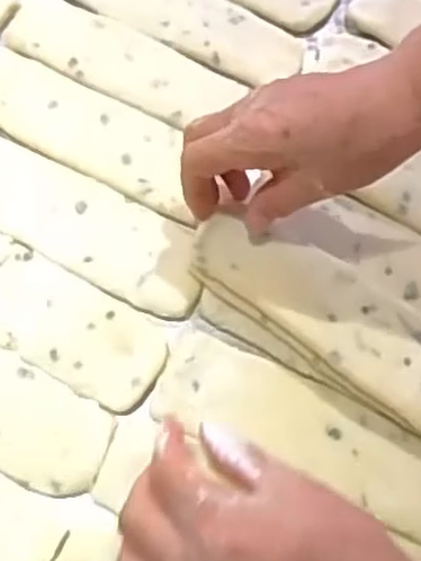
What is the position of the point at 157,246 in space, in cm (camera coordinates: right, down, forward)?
(-3.3, -2.3, 49.0)

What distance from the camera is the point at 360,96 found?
0.386m

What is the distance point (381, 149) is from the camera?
1.277 ft

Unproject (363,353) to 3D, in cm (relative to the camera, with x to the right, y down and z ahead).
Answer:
(8.6, 3.9, 45.3)

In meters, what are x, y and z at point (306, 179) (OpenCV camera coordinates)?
(0.051, -0.054, 0.409)

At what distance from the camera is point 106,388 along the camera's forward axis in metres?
0.464

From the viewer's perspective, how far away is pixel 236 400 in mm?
466

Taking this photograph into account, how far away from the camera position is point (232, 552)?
13.31 inches

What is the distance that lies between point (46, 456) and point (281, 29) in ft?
1.073

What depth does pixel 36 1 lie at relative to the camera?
1.798ft

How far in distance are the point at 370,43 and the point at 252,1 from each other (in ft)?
0.301

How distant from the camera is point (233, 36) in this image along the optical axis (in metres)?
0.543

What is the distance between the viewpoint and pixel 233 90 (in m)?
0.528

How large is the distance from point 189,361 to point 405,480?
0.445 ft

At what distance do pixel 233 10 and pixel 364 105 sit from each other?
0.684ft

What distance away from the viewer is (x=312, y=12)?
0.553 metres
